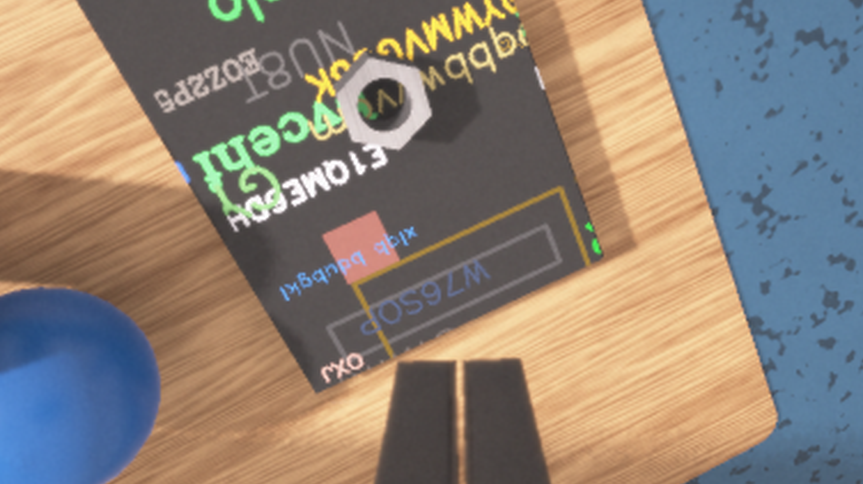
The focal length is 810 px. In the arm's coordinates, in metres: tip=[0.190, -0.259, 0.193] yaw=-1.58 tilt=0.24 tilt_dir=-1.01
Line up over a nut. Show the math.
Nut: at (395, 125)
Where the gripper would land: (360, 129)
Offset right in the picture ≈ 0.011 m
Offset up in the picture ≈ -0.001 m
Picture right, in the arm's axes = (cos(yaw), sin(yaw)) = (cos(-1.58), sin(-1.58)) = (-0.009, -1.000)
Picture up, in the arm's axes = (-sin(yaw), cos(yaw)) = (1.000, -0.009)
Move = offset right × picture right + offset up × picture up = 0.011 × (-0.009, -1.000) + (-0.001) × (1.000, -0.009) = (-0.001, -0.011) m
New position = tip + move = (0.190, -0.259) + (-0.001, -0.011) = (0.189, -0.270) m
Length of the move = √((-0.001)² + (-0.011)²) = 0.011 m
Lined up before moving (within 0.02 m)? 0.011 < 0.02, so yes
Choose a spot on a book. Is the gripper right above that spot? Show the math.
Book: at (267, 40)
Where the gripper would land: (360, 129)
Offset right in the picture ≈ -0.025 m
Offset up in the picture ≈ 0.025 m
Picture right, in the arm's axes = (cos(yaw), sin(yaw)) = (cos(-1.58), sin(-1.58)) = (-0.009, -1.000)
Picture up, in the arm's axes = (-sin(yaw), cos(yaw)) = (1.000, -0.009)
Move = offset right × picture right + offset up × picture up = -0.025 × (-0.009, -1.000) + 0.025 × (1.000, -0.009) = (0.025, 0.025) m
New position = tip + move = (0.190, -0.259) + (0.025, 0.025) = (0.215, -0.234) m
Length of the move = √(0.025² + 0.025²) = 0.035 m
Lined up (within 0.02 m)? 0.035 ≥ 0.02, so no
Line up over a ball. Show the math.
Ball: at (37, 397)
Where the gripper would land: (360, 129)
Offset right in the picture ≈ -0.095 m
Offset up in the picture ≈ -0.060 m
Picture right, in the arm's axes = (cos(yaw), sin(yaw)) = (cos(-1.58), sin(-1.58)) = (-0.009, -1.000)
Picture up, in the arm's axes = (-sin(yaw), cos(yaw)) = (1.000, -0.009)
Move = offset right × picture right + offset up × picture up = -0.095 × (-0.009, -1.000) + (-0.060) × (1.000, -0.009) = (-0.059, 0.096) m
New position = tip + move = (0.190, -0.259) + (-0.059, 0.096) = (0.131, -0.163) m
Length of the move = √((-0.059)² + 0.096²) = 0.113 m
Lined up before moving (within 0.02 m)? 0.113 ≥ 0.02, so no
